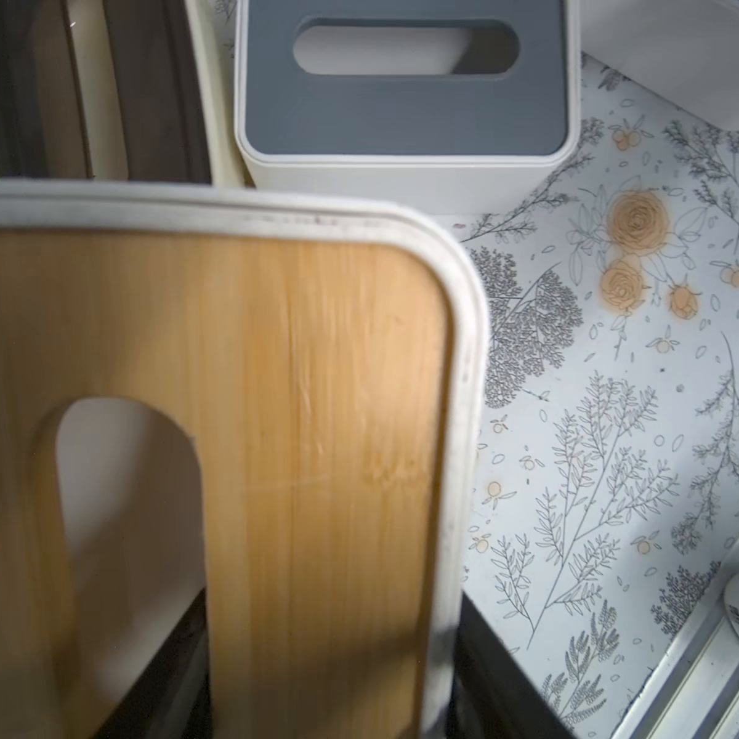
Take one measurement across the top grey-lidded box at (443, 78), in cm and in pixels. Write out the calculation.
Actual size: about 16.8 cm
Opposite edges: (246, 78), (566, 78)
Apparent size = 566 - 246 = 320 px
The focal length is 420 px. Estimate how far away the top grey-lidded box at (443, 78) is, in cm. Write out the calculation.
Depth = focal length * actual size / apparent size = 420 * 16.8 / 320 = 22.1 cm
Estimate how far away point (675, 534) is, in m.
0.26
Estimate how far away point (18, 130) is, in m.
0.21
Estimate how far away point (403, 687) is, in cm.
7.8
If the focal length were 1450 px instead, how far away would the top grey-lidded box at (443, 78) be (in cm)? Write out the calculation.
Depth = focal length * actual size / apparent size = 1450 * 16.8 / 320 = 76.1 cm
